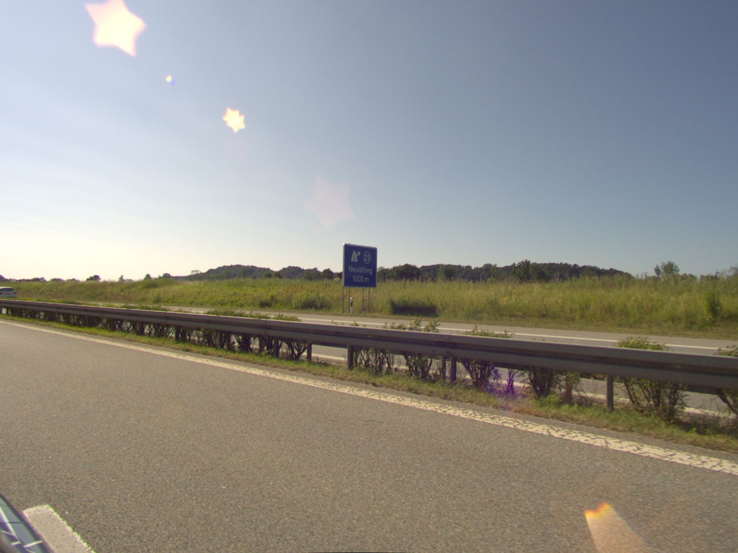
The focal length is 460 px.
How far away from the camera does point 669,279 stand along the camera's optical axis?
24288 millimetres

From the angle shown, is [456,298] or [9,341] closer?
[9,341]

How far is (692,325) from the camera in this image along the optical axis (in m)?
18.4

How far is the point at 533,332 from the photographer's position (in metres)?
17.6

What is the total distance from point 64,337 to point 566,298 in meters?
21.1

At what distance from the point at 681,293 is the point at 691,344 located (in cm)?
962

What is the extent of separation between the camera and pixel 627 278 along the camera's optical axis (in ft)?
85.1

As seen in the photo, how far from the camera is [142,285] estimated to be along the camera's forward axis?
2099 inches

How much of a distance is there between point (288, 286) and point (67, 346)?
29.8 m

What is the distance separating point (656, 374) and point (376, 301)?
25.2 m

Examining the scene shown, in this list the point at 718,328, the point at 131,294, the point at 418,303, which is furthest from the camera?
the point at 131,294

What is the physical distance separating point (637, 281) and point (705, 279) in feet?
11.2

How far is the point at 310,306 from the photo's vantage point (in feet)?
103

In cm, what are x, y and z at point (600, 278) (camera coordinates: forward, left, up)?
(2662, -1328, -9)

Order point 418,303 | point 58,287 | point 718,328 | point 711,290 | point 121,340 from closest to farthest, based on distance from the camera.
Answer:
1. point 121,340
2. point 718,328
3. point 711,290
4. point 418,303
5. point 58,287

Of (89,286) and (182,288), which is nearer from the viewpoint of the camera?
(182,288)

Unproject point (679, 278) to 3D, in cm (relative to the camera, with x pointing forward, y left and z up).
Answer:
(2457, -1635, -8)

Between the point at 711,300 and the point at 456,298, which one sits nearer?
the point at 711,300

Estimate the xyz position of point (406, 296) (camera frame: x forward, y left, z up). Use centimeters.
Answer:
(2967, -241, -123)

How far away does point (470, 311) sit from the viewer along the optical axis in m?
24.8

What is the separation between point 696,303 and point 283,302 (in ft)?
80.3

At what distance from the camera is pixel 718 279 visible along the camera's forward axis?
2216 centimetres

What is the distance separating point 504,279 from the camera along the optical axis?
30.0m
